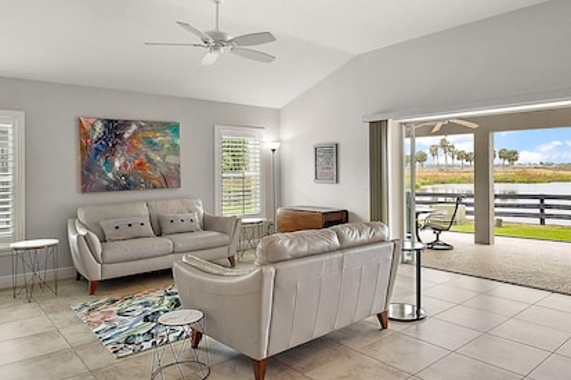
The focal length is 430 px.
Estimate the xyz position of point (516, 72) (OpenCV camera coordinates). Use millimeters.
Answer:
(2730, -1386, 4839)

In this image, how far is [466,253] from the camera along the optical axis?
7.17 metres

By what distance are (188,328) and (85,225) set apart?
2617 millimetres

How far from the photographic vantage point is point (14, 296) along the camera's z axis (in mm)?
5275

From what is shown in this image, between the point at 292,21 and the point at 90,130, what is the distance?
10.5 ft

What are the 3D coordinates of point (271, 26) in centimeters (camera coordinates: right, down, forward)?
(-16, -203, 529)

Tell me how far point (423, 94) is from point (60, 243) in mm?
5351

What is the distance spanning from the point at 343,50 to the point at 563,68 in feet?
9.84

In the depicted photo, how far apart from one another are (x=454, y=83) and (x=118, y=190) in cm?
495

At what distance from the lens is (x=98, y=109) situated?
6229 mm

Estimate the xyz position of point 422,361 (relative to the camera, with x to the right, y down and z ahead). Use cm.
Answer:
(104, 129, 320)

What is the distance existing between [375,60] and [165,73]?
310 cm

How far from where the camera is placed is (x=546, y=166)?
9.61m

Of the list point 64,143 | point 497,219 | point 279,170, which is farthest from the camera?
point 497,219

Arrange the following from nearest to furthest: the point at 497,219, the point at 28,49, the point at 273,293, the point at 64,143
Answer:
1. the point at 273,293
2. the point at 28,49
3. the point at 64,143
4. the point at 497,219

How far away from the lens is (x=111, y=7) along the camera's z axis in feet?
14.8

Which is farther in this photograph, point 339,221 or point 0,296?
point 339,221

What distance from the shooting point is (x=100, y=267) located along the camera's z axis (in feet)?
17.2

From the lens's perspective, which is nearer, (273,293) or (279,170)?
(273,293)

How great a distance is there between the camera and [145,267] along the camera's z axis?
5624mm

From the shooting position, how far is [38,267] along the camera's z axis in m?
5.85

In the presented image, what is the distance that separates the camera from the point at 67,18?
4585mm

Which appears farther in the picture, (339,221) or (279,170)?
(279,170)
